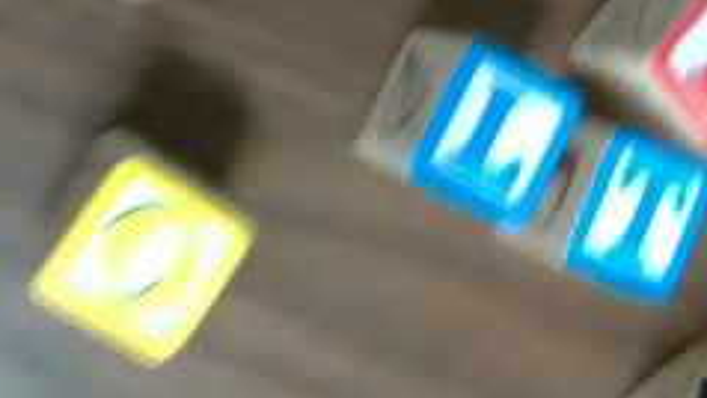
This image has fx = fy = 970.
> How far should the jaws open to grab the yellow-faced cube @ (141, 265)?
About 2.9 centimetres
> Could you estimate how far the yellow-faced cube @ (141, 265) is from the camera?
About 17.4 centimetres
